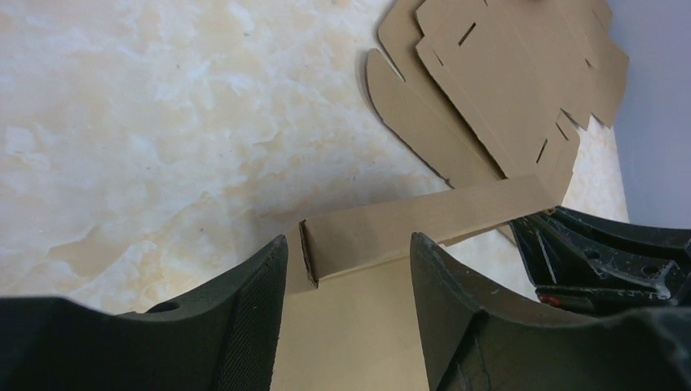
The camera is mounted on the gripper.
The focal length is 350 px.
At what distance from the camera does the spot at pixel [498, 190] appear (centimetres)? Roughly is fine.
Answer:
22 centimetres
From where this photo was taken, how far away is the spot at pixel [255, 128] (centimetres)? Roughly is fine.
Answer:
29 centimetres
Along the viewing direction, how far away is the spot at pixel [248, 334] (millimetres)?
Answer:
88 millimetres
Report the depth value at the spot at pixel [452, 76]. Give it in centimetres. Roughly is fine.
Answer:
40 centimetres
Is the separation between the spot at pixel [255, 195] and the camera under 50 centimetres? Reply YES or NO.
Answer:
YES
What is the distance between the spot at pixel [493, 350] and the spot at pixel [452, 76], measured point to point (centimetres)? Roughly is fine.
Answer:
39 centimetres
